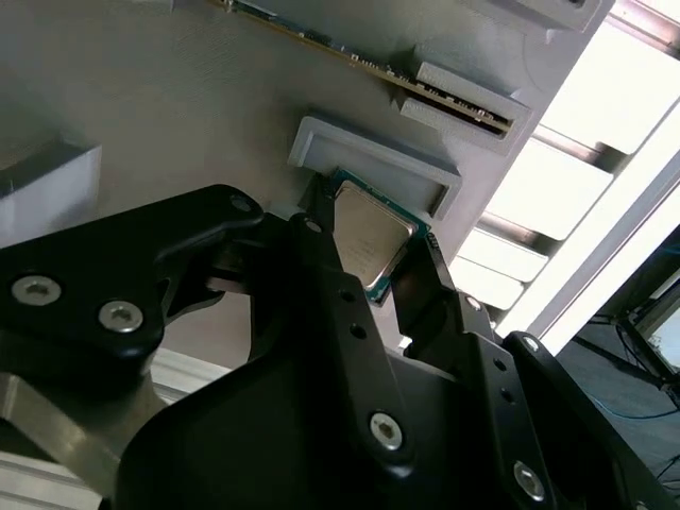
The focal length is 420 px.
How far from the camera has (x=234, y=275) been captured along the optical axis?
10.7cm

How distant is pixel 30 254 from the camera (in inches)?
2.69

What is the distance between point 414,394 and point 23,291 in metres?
0.068

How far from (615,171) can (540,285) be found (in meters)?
0.054

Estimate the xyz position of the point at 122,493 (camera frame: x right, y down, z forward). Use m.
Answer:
(-0.026, 0.029, 0.050)

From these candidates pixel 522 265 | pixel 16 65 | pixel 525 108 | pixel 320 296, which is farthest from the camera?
pixel 522 265

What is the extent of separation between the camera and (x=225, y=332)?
7.67 inches

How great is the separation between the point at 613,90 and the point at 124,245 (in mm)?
154

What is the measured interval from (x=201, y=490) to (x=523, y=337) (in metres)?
0.095

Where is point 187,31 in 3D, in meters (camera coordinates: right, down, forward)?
(-0.048, -0.070, 0.131)

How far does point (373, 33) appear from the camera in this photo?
0.423 ft

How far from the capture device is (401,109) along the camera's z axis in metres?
0.118

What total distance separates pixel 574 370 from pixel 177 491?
4.857ft

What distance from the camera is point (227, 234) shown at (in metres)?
0.101

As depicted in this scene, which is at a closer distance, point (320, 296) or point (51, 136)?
point (320, 296)

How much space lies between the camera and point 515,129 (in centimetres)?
11.8

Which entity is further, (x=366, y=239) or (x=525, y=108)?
(x=366, y=239)

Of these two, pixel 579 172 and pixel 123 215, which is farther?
pixel 579 172

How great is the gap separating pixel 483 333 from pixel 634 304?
114.0 cm

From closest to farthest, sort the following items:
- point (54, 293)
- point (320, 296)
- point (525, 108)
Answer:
point (54, 293) < point (320, 296) < point (525, 108)

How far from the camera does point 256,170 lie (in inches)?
6.04

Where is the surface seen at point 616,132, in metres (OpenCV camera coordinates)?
(0.097, -0.042, 0.145)

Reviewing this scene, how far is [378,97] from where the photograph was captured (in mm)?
138
